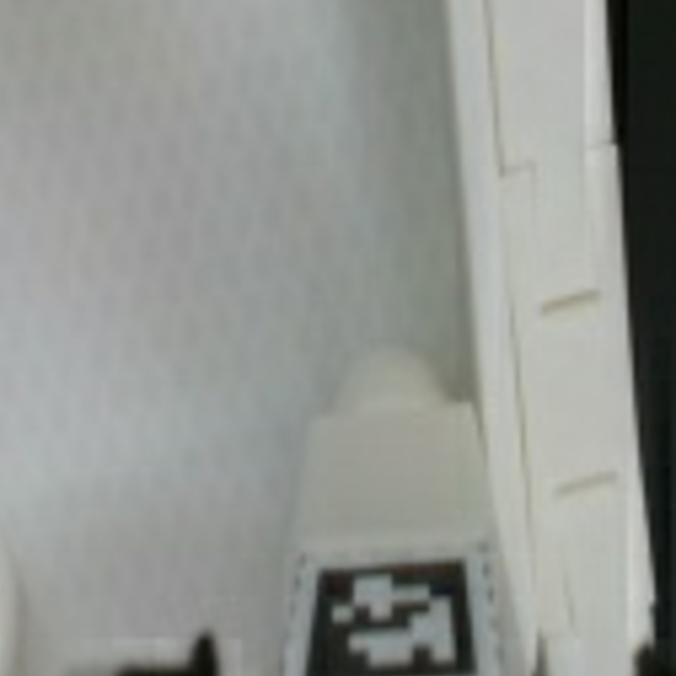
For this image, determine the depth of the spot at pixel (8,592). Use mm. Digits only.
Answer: 190
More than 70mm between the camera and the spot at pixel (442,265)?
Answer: Yes
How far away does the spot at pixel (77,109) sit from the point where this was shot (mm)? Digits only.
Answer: 182
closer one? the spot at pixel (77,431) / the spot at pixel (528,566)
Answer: spot at pixel (528,566)
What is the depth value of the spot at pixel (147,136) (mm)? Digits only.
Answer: 182
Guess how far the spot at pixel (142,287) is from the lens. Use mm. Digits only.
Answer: 186
